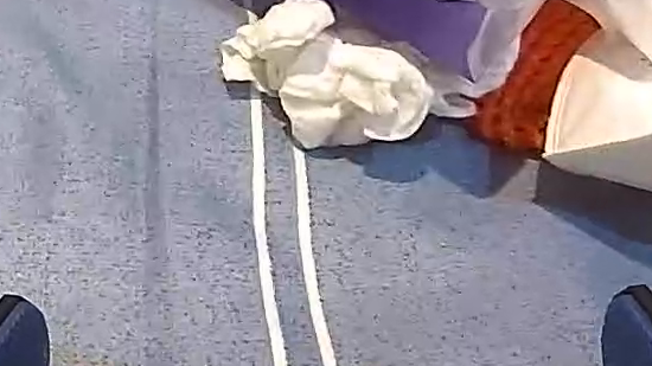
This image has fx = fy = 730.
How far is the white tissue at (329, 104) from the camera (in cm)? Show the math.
Actual span ≈ 4.0 cm
Endpoints: (304, 147), (370, 37)
Span in the image = √((370 - 304)² + (147 - 37)²) = 128 px
Distance from the camera = focal length · actual span / span in the image = 730 · 4.0 / 128 = 22.8 cm
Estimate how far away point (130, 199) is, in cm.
20.5
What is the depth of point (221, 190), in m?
0.213
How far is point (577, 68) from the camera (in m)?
0.215
